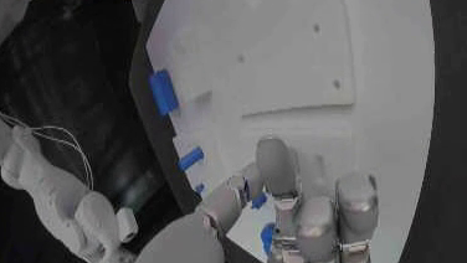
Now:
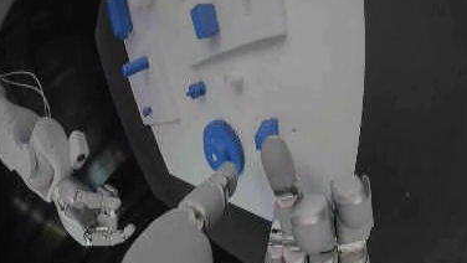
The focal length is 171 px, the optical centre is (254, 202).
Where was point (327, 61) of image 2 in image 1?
[383, 221]
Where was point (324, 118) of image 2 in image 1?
[373, 255]
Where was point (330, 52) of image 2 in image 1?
[387, 216]
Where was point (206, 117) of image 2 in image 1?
[264, 218]
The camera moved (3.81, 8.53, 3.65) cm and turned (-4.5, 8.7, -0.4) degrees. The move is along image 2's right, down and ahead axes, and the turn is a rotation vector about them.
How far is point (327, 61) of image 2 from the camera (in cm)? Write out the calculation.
Same point in image 1: (383, 221)
Lens distortion: too large to triangulate
Depth ≈ 10.1 cm
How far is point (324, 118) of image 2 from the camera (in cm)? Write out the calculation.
Same point in image 1: (373, 255)
Lens distortion: too large to triangulate
Depth ≈ 12.5 cm
